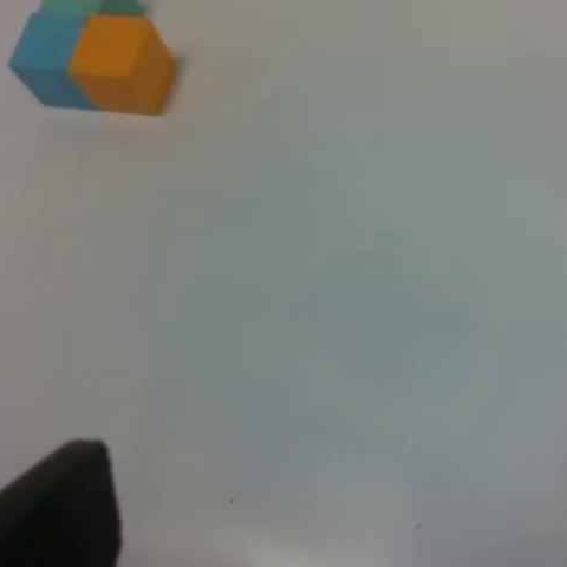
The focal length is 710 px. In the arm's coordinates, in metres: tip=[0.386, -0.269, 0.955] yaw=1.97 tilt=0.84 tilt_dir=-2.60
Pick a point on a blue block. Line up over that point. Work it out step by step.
Blue block: at (44, 50)
Spot straight below the gripper: (445, 566)
Gap right in the picture ≈ -0.214 m
Gap up in the picture ≈ 0.285 m
Picture right, in the arm's axes = (cos(yaw), sin(yaw)) = (cos(1.97), sin(1.97)) = (-0.389, 0.921)
Picture up, in the arm's axes = (-sin(yaw), cos(yaw)) = (-0.921, -0.389)
Move = gap right * picture right + gap up * picture up = -0.214 * (-0.389, 0.921) + 0.285 * (-0.921, -0.389) = (-0.179, -0.308) m
New position = tip + move = (0.386, -0.269) + (-0.179, -0.308) = (0.207, -0.577) m
Distance to move = sqrt((-0.179)^2 + (-0.308)^2) = 0.356 m
Lined up before the move (within 0.02 m)? 0.356 >= 0.02, so no
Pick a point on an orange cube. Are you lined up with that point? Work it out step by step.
Orange cube: at (123, 65)
Spot straight below the gripper: (445, 566)
Gap right in the picture ≈ -0.164 m
Gap up in the picture ≈ 0.269 m
Picture right, in the arm's axes = (cos(yaw), sin(yaw)) = (cos(1.97), sin(1.97)) = (-0.389, 0.921)
Picture up, in the arm's axes = (-sin(yaw), cos(yaw)) = (-0.921, -0.389)
Move = gap right * picture right + gap up * picture up = -0.164 * (-0.389, 0.921) + 0.269 * (-0.921, -0.389) = (-0.184, -0.256) m
New position = tip + move = (0.386, -0.269) + (-0.184, -0.256) = (0.202, -0.525) m
Distance to move = sqrt((-0.184)^2 + (-0.256)^2) = 0.315 m
Lined up (within 0.02 m)? 0.315 >= 0.02, so no
